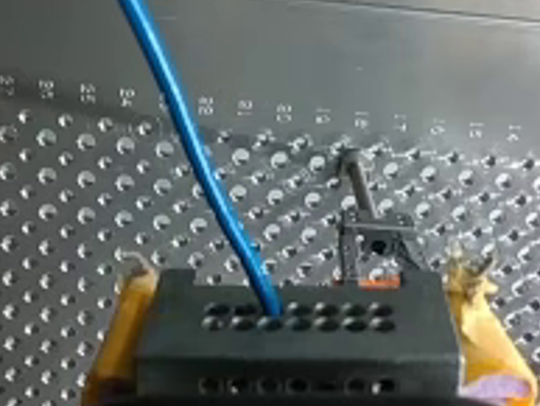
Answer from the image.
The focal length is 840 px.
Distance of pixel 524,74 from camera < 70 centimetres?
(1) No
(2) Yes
2

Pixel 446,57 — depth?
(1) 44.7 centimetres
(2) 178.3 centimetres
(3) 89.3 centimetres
1

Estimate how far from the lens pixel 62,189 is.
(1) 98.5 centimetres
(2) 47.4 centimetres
2

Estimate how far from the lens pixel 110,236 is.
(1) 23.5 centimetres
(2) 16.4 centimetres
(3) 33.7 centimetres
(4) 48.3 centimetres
4

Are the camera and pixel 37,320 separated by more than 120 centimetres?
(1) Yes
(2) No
2

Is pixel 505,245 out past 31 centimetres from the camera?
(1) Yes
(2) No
1

